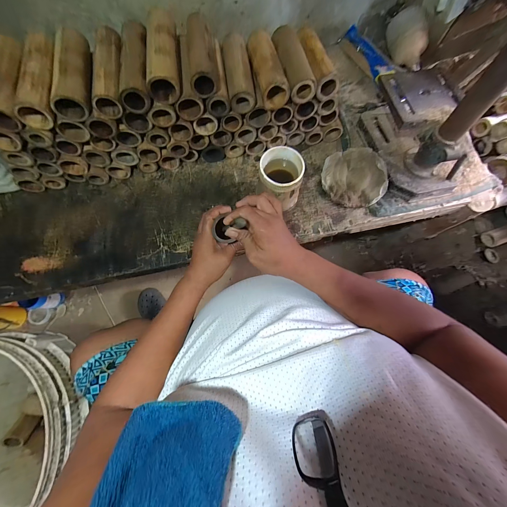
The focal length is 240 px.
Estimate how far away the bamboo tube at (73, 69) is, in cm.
45.3
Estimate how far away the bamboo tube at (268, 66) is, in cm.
51.5
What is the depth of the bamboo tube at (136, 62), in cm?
45.4
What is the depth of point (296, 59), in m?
0.49
